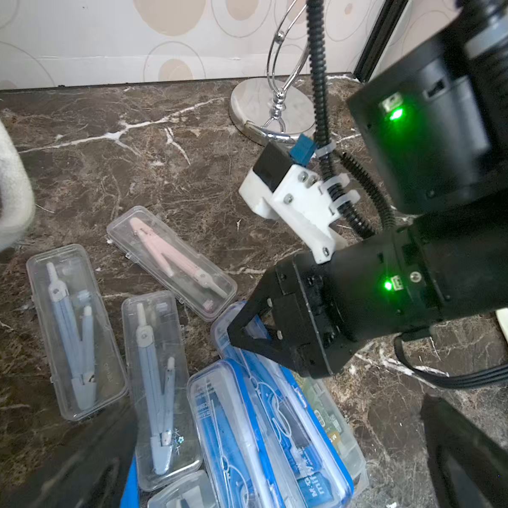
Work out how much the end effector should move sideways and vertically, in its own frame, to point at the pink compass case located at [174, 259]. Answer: 105 mm left / 46 mm down.
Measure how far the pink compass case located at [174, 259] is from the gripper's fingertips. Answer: 223 mm.
